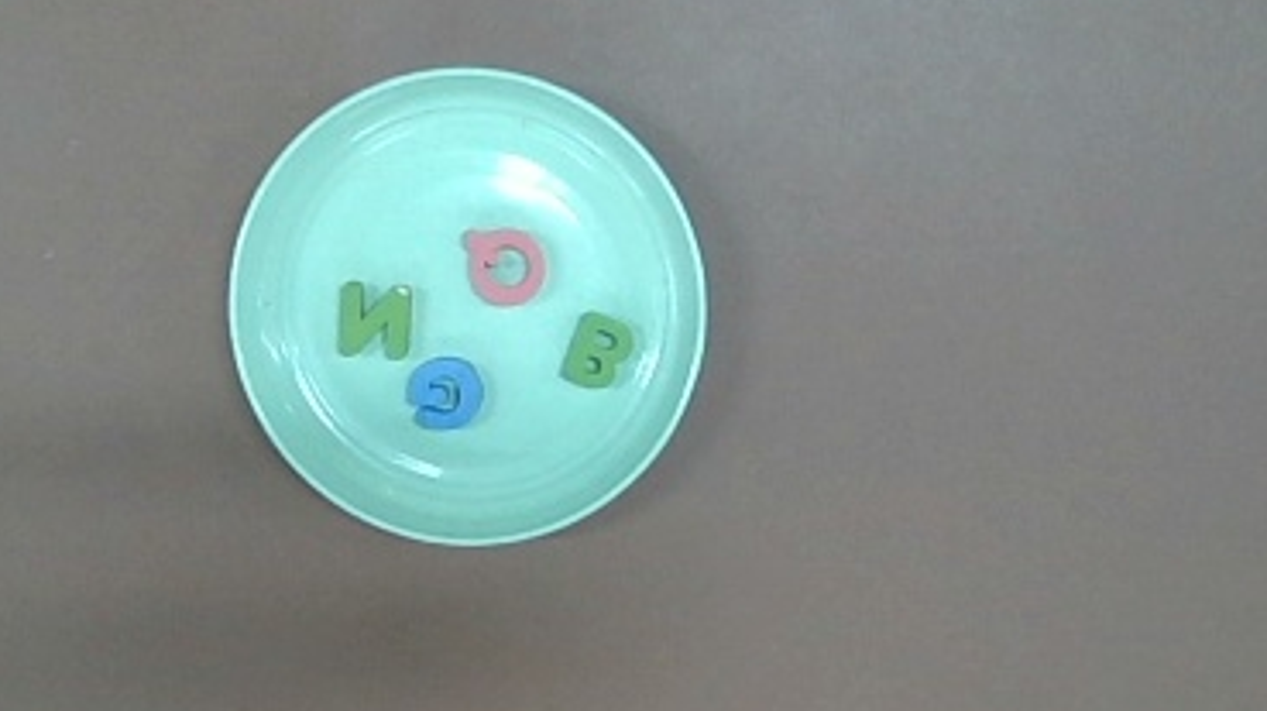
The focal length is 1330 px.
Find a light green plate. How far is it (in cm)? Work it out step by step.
Location: (468, 310)
Endpoints: (231, 307), (705, 307)
Span in the image = 705 - 231 = 474 px
Physical span ~ 19.8 cm
Distance = focal length * physical span / span in the image = 1330 * 19.8 / 474 = 55.6 cm
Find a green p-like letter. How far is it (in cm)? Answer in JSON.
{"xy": [386, 317], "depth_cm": 57.2}
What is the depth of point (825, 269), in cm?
57.1
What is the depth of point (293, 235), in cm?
56.2
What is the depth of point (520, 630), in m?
0.603
